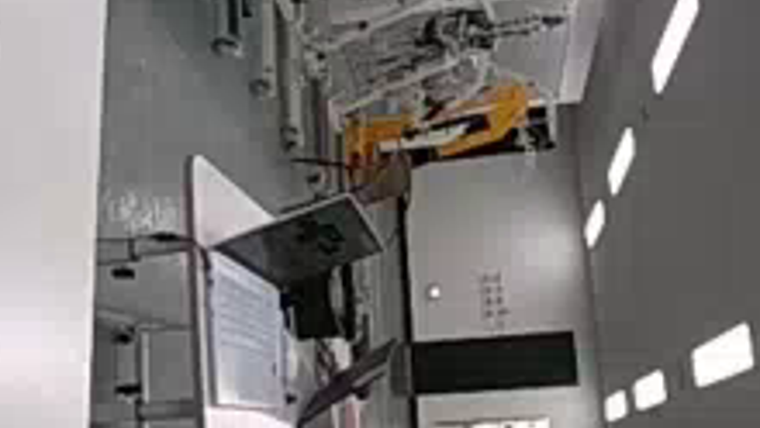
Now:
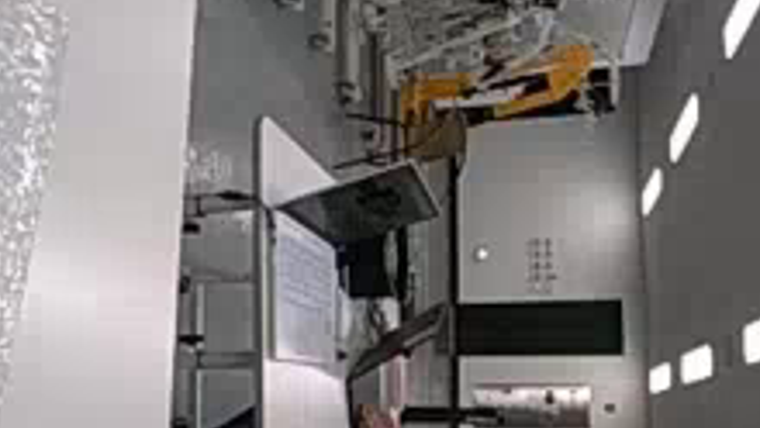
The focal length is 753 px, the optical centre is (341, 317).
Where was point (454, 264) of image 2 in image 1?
[407, 304]
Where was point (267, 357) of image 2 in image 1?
[208, 403]
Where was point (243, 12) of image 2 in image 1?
[180, 59]
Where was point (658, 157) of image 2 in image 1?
[598, 190]
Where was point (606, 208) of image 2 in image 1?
[551, 242]
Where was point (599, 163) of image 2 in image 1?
[542, 198]
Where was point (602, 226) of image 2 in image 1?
[549, 259]
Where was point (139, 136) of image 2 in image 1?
[42, 167]
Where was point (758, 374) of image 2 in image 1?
[709, 397]
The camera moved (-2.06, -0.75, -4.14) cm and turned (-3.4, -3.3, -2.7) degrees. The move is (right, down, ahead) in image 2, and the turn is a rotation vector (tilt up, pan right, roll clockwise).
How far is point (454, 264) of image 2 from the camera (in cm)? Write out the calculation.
Same point in image 1: (407, 304)
Lens distortion: small
Without the rotation = (407, 304) rotated by (3.4, 3.3, 2.7) degrees = (453, 263)
Parallax in x = 453 - 454 = -1 px, too small to triangulate
Depth by eye ≈ 774.1 cm
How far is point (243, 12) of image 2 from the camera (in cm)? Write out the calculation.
Same point in image 1: (180, 59)
Lens distortion: small
Without the rotation = (180, 59) rotated by (3.4, 3.3, 2.7) degrees = (235, 4)
Parallax in x = 235 - 243 = -8 px, too small to triangulate
Depth by eye ≈ 300.8 cm
